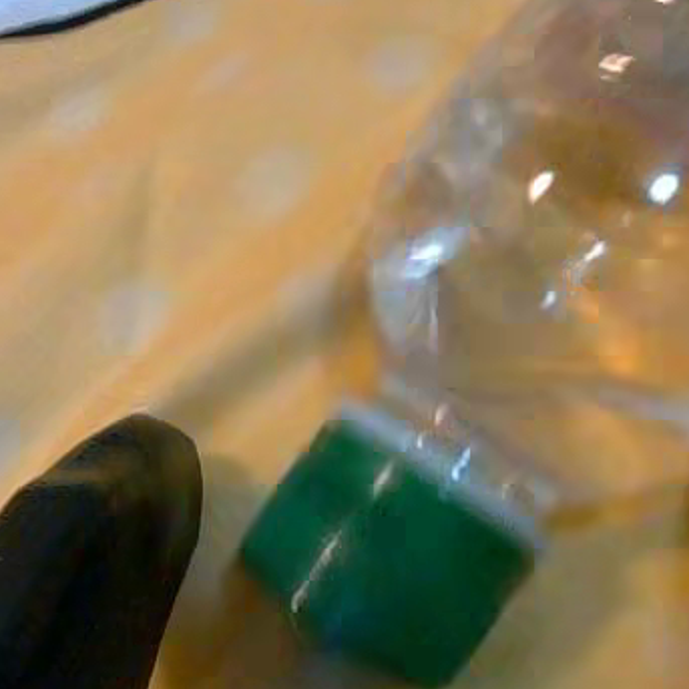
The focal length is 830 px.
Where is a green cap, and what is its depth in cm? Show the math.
Position in the image: (388, 553)
Endpoints: (279, 486), (487, 634)
Size in the image = sqrt((487 - 279)^2 + (634 - 486)^2) = 255 px
Real size ≈ 2.9 cm
Distance = focal length * real size / size in the image = 830 * 2.9 / 255 = 9.4 cm
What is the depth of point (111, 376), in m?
0.115
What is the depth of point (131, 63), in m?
0.150
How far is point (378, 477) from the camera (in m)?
0.090
